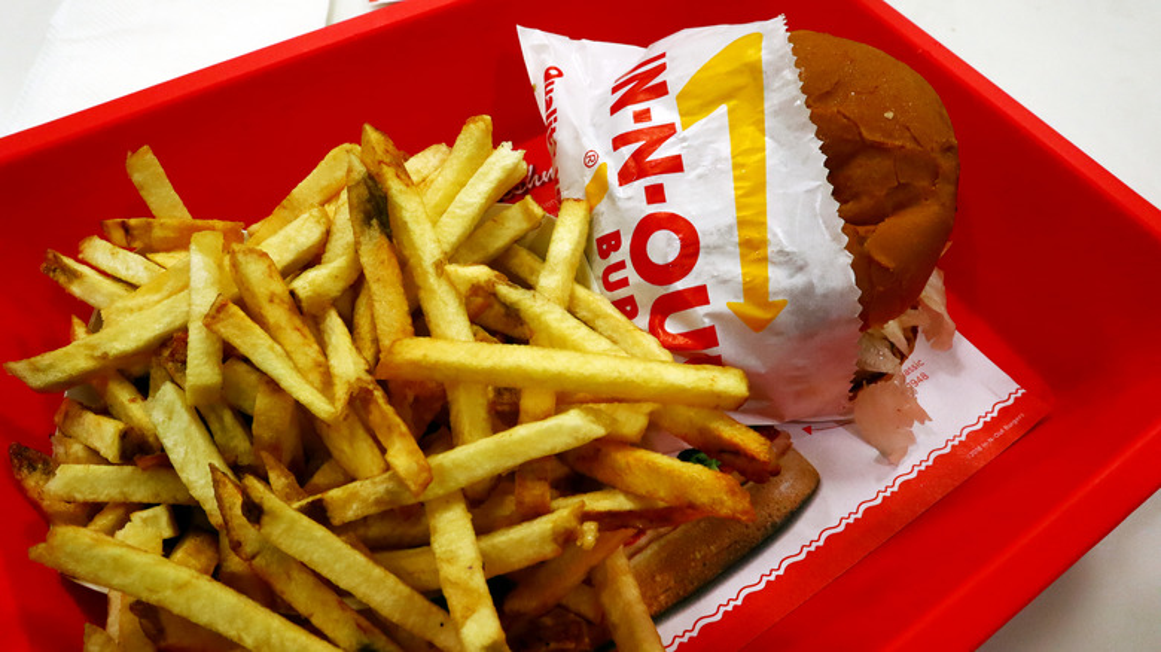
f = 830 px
the toasted hamburger bun at (883, 165) depth (from camera) ... 26.5 centimeters
z offset the white paper wrapper at (707, 203) from the golden french fry at (566, 371) ... 5.6 centimeters
range to pixel (846, 533) ... 30.0 centimeters
depth at pixel (392, 54) ... 36.7 centimeters
